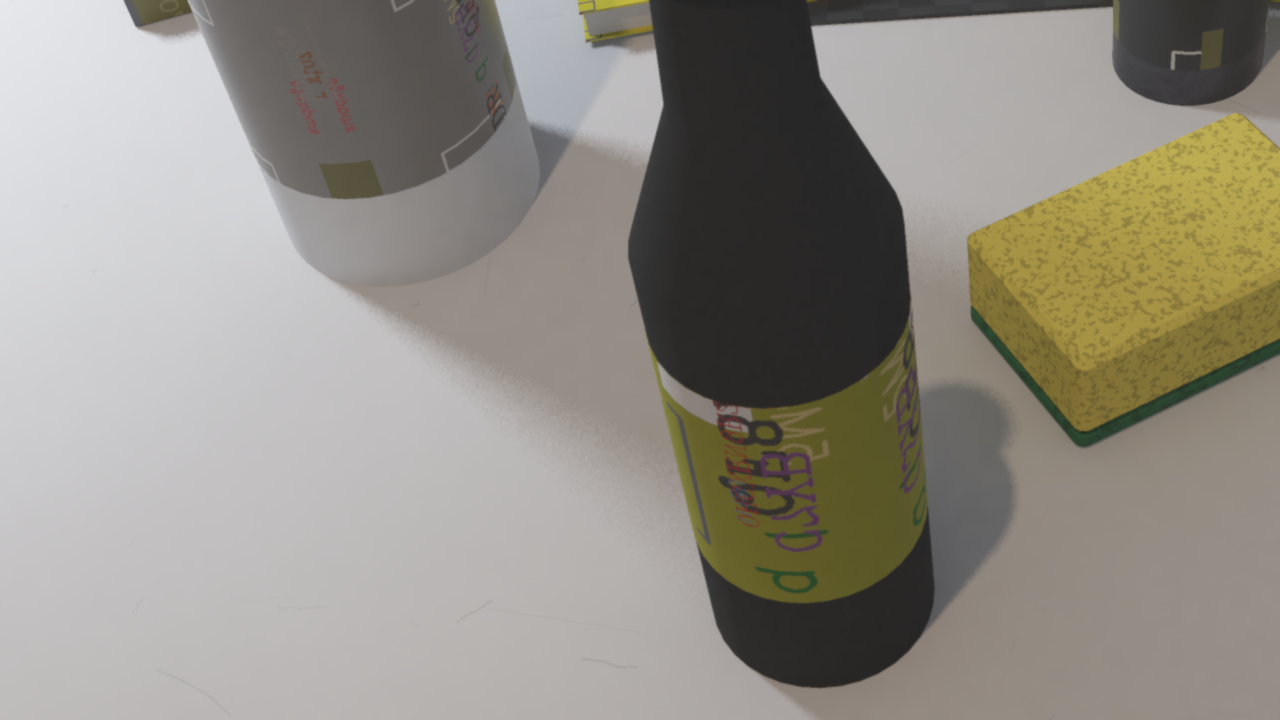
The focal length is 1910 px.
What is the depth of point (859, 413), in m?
0.418
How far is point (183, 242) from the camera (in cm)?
64.8
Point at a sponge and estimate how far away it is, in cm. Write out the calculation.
Position in the image: (1138, 280)
Endpoints: (1099, 175), (1198, 392)
Size in the image = sqrt((1198 - 1099)^2 + (392 - 175)^2) = 239 px
Physical size: about 6.8 cm
Depth = focal length * physical size / size in the image = 1910 * 6.8 / 239 = 54.3 cm
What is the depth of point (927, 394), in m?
0.553
